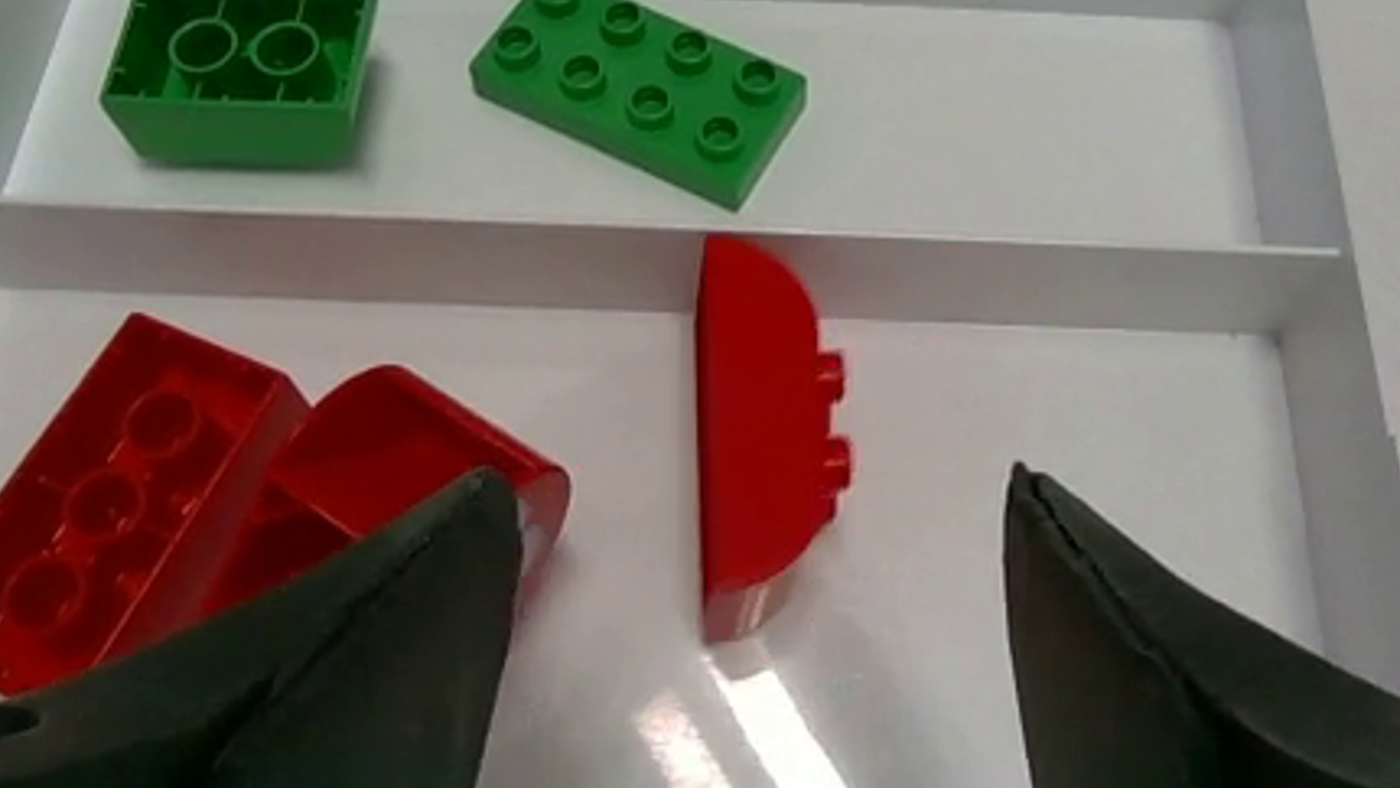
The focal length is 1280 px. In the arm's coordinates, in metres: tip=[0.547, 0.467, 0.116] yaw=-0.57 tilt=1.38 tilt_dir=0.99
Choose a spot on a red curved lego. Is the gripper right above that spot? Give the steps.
Red curved lego: at (779, 470)
Going straight down, the gripper lands at: (748, 681)
Gap right in the image ≈ 0.004 m
Gap up in the image ≈ 0.025 m
Image right, in the arm's axes = (cos(yaw), sin(yaw)) = (cos(-0.57), sin(-0.57)) = (0.842, -0.540)
Image up, in the arm's axes = (-sin(yaw), cos(yaw)) = (0.540, 0.842)
Move = gap right × image right + gap up × image up = 0.004 × (0.842, -0.540) + 0.025 × (0.540, 0.842) = (0.017, 0.019) m
New position = tip + move = (0.547, 0.467) + (0.017, 0.019) = (0.564, 0.486) m
Distance to move = √(0.017² + 0.019²) = 0.025 m
Lined up (within 0.02 m)? 0.025 ≥ 0.02, so no
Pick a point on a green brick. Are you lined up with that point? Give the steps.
Green brick: at (590, 63)
Going straight down, the gripper lands at: (748, 681)
Gap right in the image ≈ -0.037 m
Gap up in the image ≈ 0.124 m
Image right, in the arm's axes = (cos(yaw), sin(yaw)) = (cos(-0.57), sin(-0.57)) = (0.842, -0.540)
Image up, in the arm's axes = (-sin(yaw), cos(yaw)) = (0.540, 0.842)
Move = gap right × image right + gap up × image up = -0.037 × (0.842, -0.540) + 0.124 × (0.540, 0.842) = (0.036, 0.124) m
New position = tip + move = (0.547, 0.467) + (0.036, 0.124) = (0.583, 0.591) m
Distance to move = √(0.036² + 0.124²) = 0.129 m
Lined up (within 0.02 m)? 0.129 ≥ 0.02, so no
